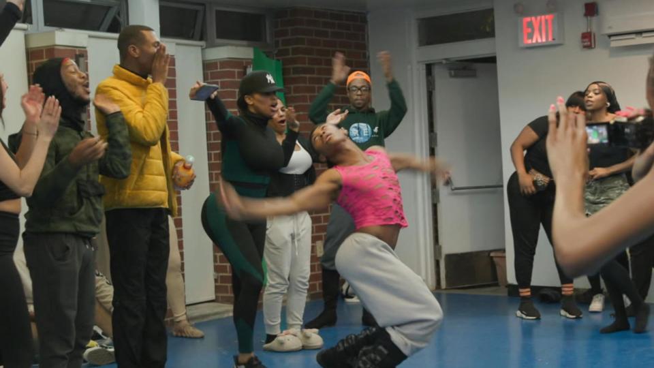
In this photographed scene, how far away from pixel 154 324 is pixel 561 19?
486 centimetres

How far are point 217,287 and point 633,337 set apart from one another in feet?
11.5

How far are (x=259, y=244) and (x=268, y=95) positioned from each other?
2.88 feet

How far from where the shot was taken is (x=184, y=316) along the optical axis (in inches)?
287

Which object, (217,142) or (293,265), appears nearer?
(293,265)

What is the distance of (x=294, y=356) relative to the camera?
21.2 feet

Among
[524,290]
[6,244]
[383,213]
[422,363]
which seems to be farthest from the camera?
[524,290]

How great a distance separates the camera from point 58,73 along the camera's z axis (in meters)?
4.79

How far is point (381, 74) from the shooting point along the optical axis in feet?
31.4

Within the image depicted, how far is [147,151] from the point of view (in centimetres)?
523

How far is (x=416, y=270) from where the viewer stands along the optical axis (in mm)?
9539

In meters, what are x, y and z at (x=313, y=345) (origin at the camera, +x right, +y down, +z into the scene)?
(-0.09, 1.08, 6.68)

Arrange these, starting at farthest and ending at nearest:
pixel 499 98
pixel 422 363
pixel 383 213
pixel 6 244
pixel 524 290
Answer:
pixel 499 98 → pixel 524 290 → pixel 422 363 → pixel 383 213 → pixel 6 244

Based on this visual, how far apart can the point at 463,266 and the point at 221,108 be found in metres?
4.61

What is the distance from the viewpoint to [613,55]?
27.2 ft

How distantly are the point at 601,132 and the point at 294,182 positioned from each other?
177 inches

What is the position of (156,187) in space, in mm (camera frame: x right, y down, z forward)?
(-891, 16, 5227)

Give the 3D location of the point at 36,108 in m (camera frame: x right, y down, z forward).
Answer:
(-1.25, -0.33, 4.31)

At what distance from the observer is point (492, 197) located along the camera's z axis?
32.4 ft

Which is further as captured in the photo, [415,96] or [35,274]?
[415,96]

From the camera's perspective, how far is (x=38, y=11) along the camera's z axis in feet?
24.0

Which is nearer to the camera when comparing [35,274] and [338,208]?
[35,274]

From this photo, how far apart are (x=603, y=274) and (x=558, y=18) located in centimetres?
266
